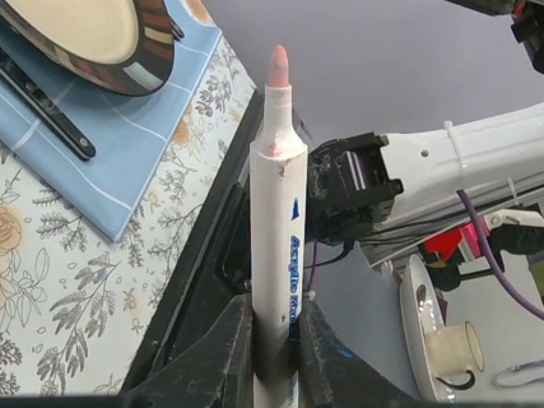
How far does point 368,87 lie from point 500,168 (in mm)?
314

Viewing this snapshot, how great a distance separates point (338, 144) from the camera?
0.45m

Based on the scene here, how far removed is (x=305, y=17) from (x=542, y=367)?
2.28 m

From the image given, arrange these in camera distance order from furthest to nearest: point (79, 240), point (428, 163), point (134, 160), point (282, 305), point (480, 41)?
point (480, 41) > point (428, 163) > point (134, 160) > point (79, 240) > point (282, 305)

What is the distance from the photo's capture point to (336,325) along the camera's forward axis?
611 millimetres

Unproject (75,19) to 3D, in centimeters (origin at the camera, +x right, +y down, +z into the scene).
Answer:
(-14.7, -13.7, 38.7)

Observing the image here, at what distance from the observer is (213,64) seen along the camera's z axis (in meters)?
0.59

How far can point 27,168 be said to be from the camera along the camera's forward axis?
1.007 ft

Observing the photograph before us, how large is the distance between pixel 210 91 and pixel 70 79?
21.5 centimetres

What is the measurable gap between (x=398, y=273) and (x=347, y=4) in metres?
0.49

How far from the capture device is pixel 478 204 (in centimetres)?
75.0

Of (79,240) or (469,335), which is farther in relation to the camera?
(469,335)

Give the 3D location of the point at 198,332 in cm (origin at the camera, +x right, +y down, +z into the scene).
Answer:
(-5.8, 10.0, 38.6)

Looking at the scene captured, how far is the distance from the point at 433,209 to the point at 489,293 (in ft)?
7.42

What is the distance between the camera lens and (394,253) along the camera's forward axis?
2.679 feet

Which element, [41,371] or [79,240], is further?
[79,240]

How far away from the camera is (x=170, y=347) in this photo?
352 millimetres

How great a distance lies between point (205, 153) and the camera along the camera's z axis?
1.639ft

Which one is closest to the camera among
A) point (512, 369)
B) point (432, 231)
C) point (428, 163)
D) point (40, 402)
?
point (40, 402)

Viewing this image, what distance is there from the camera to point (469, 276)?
196.9cm

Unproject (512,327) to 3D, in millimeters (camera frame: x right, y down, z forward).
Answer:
(1271, 646, 2554)

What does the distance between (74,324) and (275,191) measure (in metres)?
0.23

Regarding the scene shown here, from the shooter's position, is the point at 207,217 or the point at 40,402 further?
the point at 207,217
